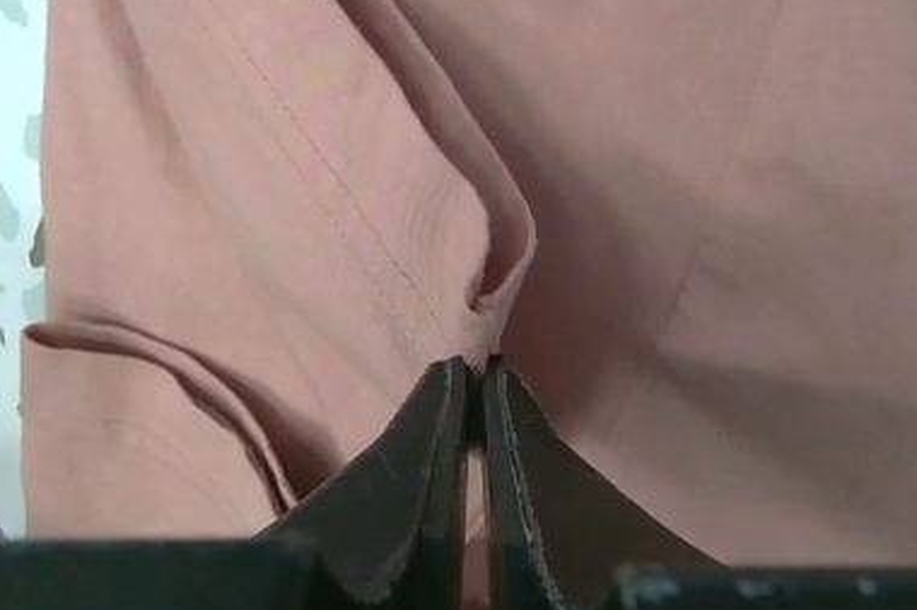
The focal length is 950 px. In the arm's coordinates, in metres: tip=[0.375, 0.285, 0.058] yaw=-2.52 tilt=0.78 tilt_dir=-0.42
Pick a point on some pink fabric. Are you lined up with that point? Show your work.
Pink fabric: pixel (729, 51)
Going straight down, the gripper lands at: (544, 339)
Gap right in the image ≈ 0.031 m
Gap up in the image ≈ 0.052 m
Image right, in the arm's axes = (cos(yaw), sin(yaw)) = (cos(-2.52), sin(-2.52)) = (-0.813, -0.582)
Image up, in the arm's axes = (-sin(yaw), cos(yaw)) = (0.582, -0.813)
Move = gap right × image right + gap up × image up = 0.031 × (-0.813, -0.582) + 0.052 × (0.582, -0.813) = (0.005, -0.060) m
Goal = tip + move = (0.375, 0.285) + (0.005, -0.060) = (0.380, 0.225) m
Length of the move = √(0.005² + (-0.060)²) = 0.060 m
Lined up (within 0.02 m)? 0.060 ≥ 0.02, so no
